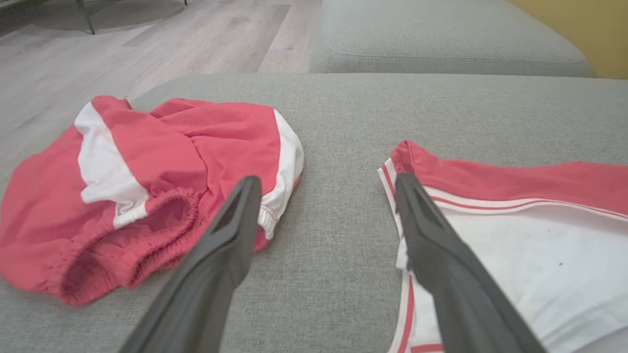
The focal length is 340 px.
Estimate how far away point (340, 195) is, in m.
0.27
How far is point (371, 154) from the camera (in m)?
0.30
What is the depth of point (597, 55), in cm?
65.6
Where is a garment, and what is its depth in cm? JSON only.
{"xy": [114, 198], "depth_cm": 22.9}
